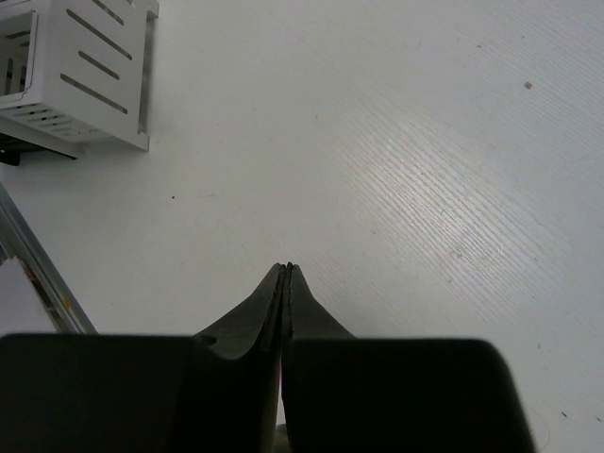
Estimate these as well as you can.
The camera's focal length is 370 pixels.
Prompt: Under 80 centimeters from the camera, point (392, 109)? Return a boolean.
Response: True

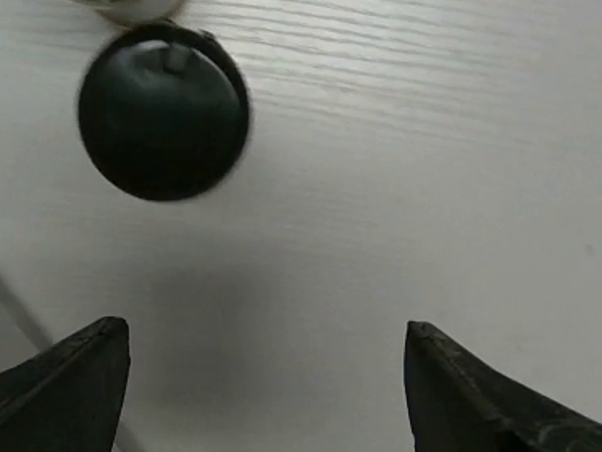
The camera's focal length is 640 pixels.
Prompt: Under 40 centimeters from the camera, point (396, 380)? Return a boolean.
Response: True

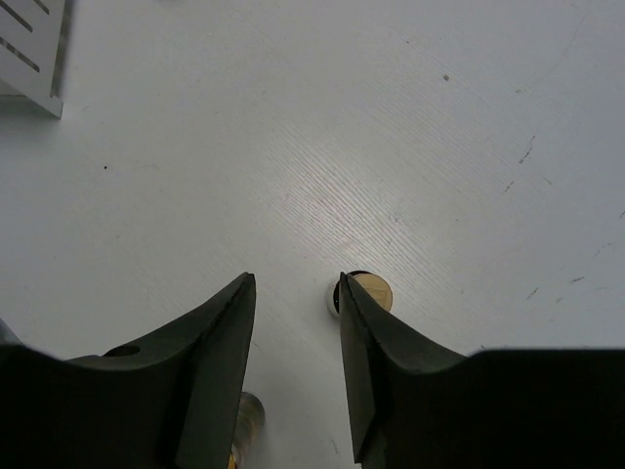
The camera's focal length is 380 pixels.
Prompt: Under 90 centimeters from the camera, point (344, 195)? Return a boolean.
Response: True

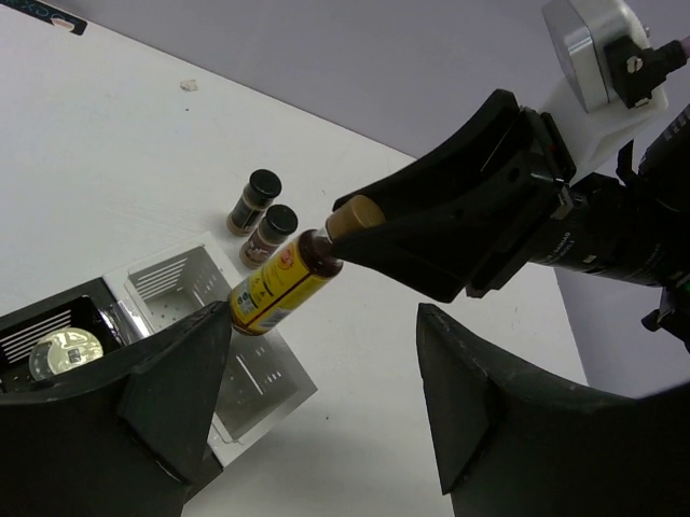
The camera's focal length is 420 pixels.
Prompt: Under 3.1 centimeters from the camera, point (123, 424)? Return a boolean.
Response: False

